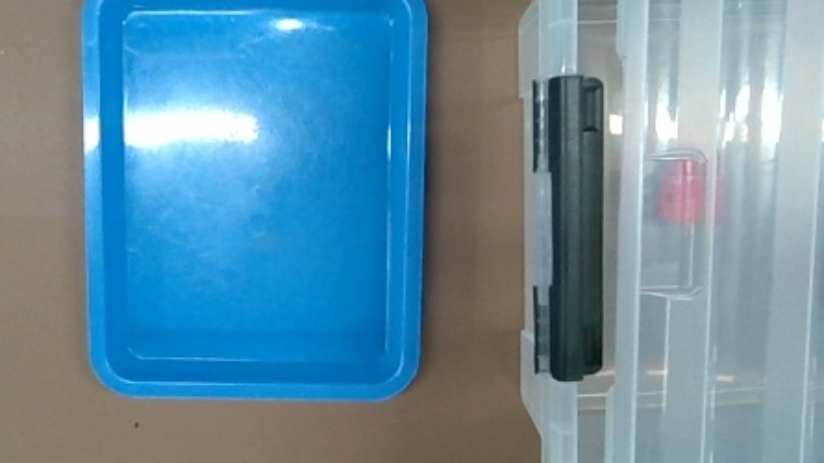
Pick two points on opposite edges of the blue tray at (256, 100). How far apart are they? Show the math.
Real size ≈ 26.4 cm
Opposite edges: (85, 182), (422, 187)
Size in the image = √((422 - 85)² + (187 - 182)²) = 337 px
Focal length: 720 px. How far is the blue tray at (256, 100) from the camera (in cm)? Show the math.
Depth = focal length × real size / size in the image = 720 × 26.4 / 337 = 56.4 cm
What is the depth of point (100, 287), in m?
0.573
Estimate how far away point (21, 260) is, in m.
0.593
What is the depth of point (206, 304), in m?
0.596
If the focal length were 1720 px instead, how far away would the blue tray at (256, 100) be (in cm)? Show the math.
Depth = focal length × real size / size in the image = 1720 × 26.4 / 337 = 134.7 cm
